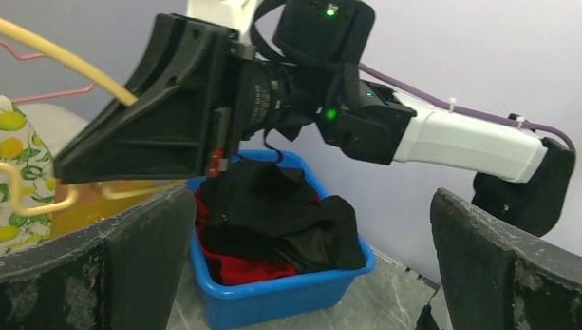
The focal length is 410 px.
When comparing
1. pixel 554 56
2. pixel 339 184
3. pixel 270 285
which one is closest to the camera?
pixel 270 285

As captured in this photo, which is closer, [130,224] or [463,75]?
[130,224]

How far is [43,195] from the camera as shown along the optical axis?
1.552 ft

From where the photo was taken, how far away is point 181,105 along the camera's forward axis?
0.256 m

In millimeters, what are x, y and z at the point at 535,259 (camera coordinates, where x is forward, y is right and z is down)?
(78, 49, 19)

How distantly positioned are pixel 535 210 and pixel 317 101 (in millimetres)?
281

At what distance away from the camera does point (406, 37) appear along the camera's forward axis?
81.8 cm

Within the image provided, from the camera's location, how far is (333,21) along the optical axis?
304mm

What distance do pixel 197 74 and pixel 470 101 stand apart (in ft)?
2.232

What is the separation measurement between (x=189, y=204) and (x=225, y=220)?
1.529 feet

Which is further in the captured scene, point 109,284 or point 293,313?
point 293,313

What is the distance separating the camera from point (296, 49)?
12.37 inches

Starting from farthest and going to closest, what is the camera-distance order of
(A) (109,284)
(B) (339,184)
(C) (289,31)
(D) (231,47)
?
(B) (339,184) > (C) (289,31) > (D) (231,47) > (A) (109,284)

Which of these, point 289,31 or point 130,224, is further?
point 289,31

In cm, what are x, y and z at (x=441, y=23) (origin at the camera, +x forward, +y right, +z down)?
(77.1, 29.8, -27.9)

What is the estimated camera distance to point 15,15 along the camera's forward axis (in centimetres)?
65.1

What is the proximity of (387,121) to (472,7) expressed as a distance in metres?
0.533

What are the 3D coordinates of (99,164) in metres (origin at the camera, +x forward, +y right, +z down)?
(0.242, -0.108, -0.001)

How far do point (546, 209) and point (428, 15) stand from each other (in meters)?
0.493

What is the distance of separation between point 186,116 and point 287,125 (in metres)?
0.095

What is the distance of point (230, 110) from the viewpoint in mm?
268

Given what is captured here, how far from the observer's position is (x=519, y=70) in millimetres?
719

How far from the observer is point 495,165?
0.403 m
